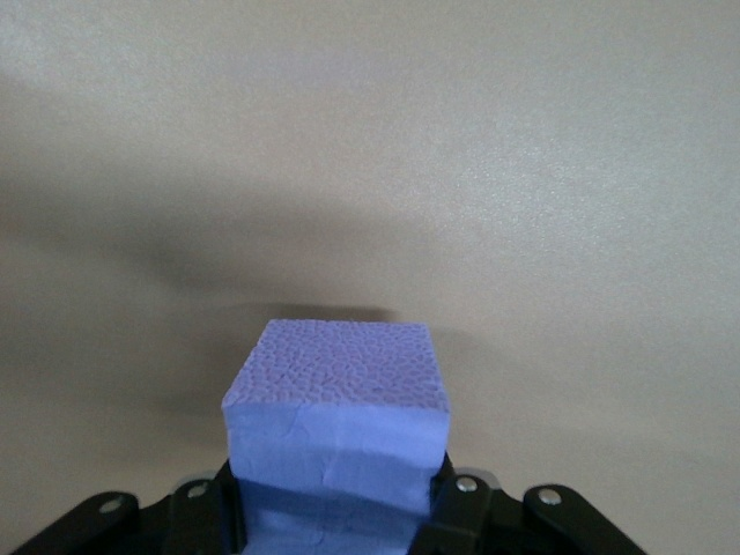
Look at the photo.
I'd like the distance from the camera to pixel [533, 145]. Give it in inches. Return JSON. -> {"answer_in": 7.2}
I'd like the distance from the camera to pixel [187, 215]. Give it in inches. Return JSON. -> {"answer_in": 7.5}
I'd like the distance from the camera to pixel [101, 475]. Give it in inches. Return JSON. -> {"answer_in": 8.3}
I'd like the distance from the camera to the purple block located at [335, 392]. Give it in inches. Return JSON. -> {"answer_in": 4.4}
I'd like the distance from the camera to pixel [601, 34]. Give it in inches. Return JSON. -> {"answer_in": 6.9}
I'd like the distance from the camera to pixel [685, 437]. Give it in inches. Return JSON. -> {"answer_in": 8.1}
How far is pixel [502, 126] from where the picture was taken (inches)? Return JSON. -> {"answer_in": 7.2}
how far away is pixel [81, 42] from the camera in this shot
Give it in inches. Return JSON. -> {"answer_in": 7.0}
